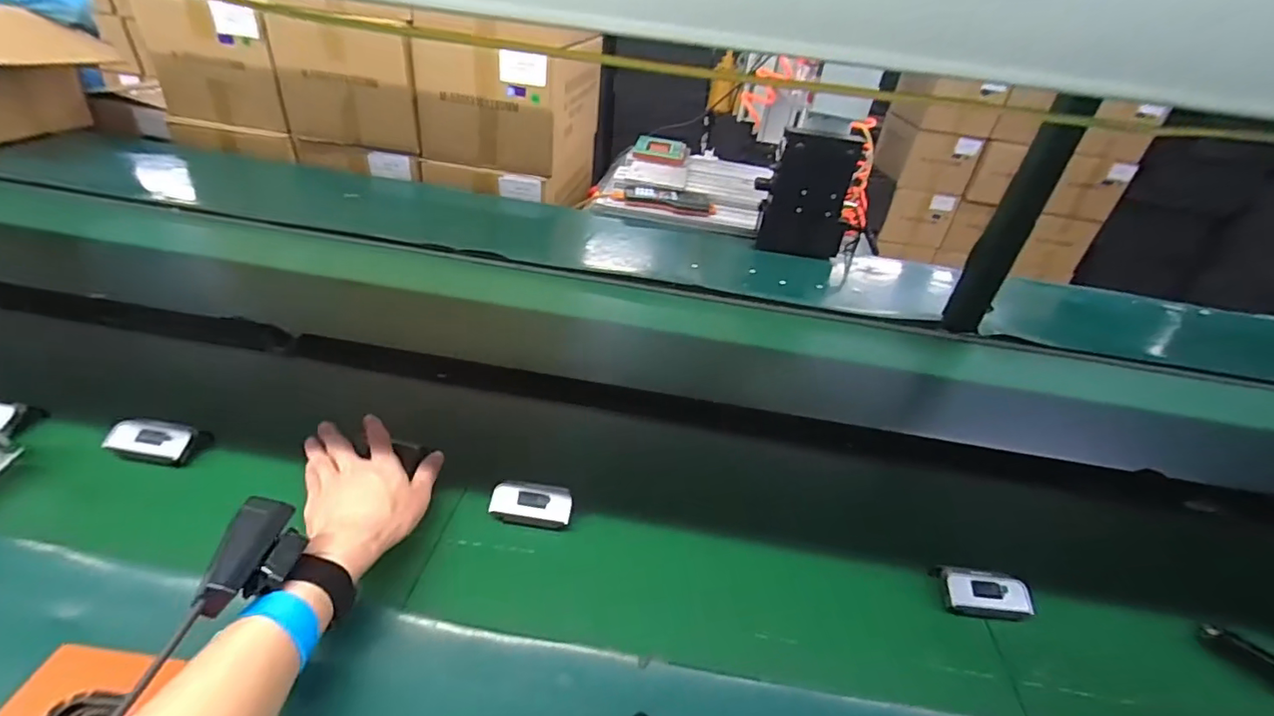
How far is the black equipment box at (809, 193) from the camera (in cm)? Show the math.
Opposite edges: (824, 132), (795, 256)
Actual span ≈ 27.4 cm
Span in the image = √((824 − 795)² + (256 − 132)²) = 127 px
Focal length ≈ 540 px
Depth = focal length × actual span ÷ span in the image = 540 × 27.4 ÷ 127 = 116.5 cm
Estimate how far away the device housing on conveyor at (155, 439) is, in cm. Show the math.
Opposite edges: (108, 432), (193, 448)
Actual span ≈ 8.6 cm
Span in the image = √((193 − 108)² + (448 − 432)²) = 86 px
Depth = focal length × actual span ÷ span in the image = 540 × 8.6 ÷ 86 = 54.0 cm
